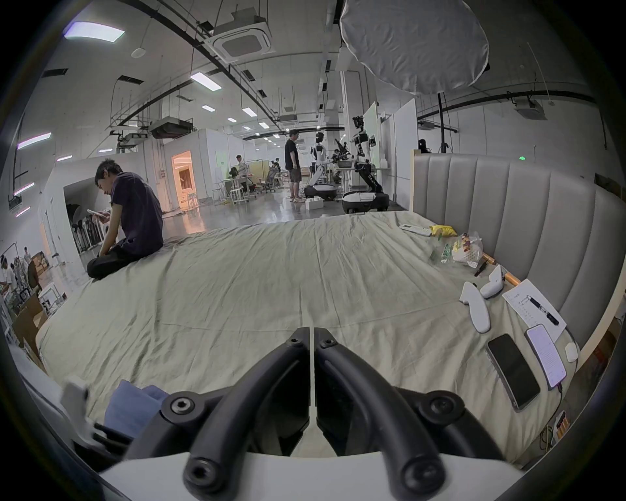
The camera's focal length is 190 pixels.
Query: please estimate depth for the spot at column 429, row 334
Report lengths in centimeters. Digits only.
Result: 28.0
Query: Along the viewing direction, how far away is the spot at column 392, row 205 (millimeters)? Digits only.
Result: 3189
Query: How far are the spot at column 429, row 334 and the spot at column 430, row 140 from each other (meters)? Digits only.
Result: 8.758
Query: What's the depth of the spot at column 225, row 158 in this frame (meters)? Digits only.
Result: 6.230
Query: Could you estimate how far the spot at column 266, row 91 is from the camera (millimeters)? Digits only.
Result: 5298
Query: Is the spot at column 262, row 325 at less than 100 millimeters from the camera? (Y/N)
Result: N.
